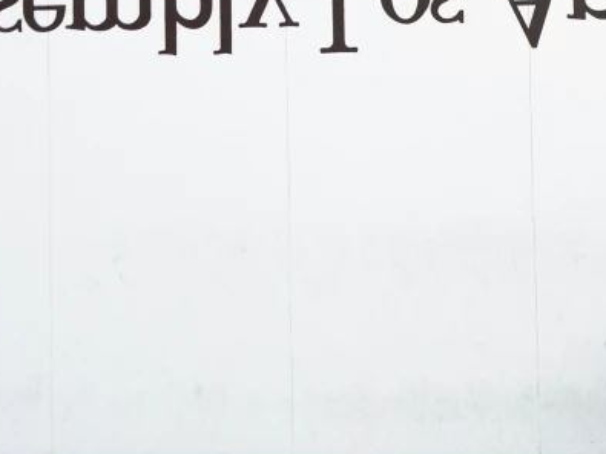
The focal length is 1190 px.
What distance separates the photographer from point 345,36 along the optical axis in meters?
10.9

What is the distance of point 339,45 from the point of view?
1094 cm

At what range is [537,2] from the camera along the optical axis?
35.5 feet

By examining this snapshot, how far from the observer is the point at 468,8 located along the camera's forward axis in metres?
10.9

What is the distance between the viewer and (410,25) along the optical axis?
1090cm

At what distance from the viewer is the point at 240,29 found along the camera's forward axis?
1105cm

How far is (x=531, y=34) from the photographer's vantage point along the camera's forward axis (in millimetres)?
10800

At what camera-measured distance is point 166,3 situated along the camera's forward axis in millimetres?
11098

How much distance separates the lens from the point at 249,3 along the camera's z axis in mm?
11039
